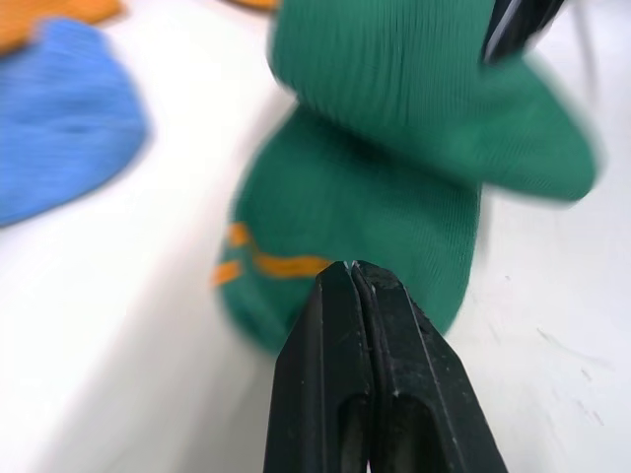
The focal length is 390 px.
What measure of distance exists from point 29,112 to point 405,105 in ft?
0.48

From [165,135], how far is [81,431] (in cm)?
11.0

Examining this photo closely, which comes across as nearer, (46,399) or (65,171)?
(46,399)

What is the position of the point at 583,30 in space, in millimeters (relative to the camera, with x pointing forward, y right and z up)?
(228, 158, 120)

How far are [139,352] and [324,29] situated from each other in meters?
0.10

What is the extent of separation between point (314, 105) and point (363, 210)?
3.7 centimetres

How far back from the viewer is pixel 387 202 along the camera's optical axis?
0.431ft

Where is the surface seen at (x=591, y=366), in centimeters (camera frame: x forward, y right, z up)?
(12.5, 8.9, -4.3)

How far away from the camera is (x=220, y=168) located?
15.1 cm

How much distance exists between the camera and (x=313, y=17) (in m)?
0.10

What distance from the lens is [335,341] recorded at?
0.06m

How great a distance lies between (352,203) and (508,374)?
0.07m

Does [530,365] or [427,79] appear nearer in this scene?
[427,79]

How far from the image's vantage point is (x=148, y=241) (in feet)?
0.44

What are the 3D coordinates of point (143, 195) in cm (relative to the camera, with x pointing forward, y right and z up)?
(14.5, -6.4, 1.4)

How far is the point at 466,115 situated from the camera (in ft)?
0.34

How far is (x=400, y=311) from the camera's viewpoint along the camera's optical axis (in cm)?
7.0

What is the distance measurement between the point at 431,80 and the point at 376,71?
0.01 m

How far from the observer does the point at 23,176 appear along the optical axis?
137 mm

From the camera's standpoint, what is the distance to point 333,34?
0.327 ft
